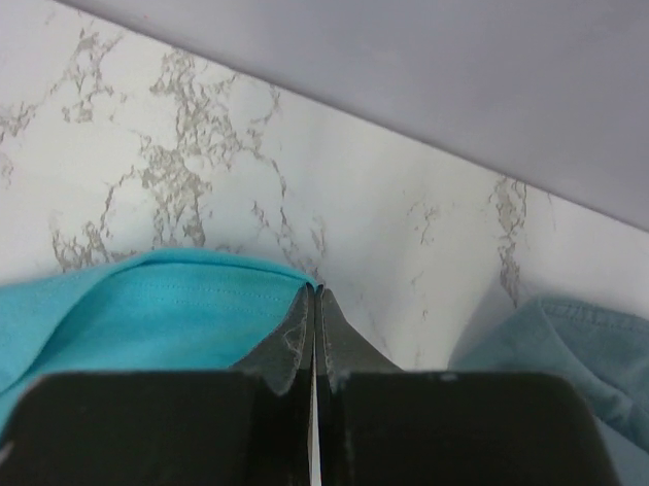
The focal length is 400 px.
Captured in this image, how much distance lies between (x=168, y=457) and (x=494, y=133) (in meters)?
0.185

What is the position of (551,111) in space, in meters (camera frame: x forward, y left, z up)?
(0.156, -0.088, 0.051)

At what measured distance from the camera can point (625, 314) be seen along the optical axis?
190mm

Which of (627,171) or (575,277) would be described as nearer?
(627,171)

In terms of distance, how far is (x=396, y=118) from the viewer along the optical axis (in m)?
0.192

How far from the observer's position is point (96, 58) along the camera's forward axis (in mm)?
174

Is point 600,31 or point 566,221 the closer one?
point 600,31

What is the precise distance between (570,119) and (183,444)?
17.7 cm

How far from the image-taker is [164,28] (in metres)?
0.177

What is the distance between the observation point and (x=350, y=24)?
0.470 ft

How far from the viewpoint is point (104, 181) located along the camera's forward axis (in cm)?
16.9

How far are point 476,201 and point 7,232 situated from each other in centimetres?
20.8

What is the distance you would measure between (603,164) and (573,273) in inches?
2.28

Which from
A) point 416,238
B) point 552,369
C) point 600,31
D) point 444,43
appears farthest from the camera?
point 416,238

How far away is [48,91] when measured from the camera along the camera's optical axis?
169 millimetres

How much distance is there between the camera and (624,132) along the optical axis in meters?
0.155

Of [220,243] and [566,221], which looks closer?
[220,243]

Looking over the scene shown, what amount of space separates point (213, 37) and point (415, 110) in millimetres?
95

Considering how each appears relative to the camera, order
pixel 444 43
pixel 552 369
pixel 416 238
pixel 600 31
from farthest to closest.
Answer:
pixel 416 238 → pixel 552 369 → pixel 444 43 → pixel 600 31

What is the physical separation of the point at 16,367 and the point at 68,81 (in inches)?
4.64

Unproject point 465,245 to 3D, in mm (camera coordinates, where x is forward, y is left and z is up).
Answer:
(196, -68, -1)

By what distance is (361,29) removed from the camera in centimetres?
14.4

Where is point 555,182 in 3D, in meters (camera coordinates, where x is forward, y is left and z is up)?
(0.202, -0.117, 0.030)
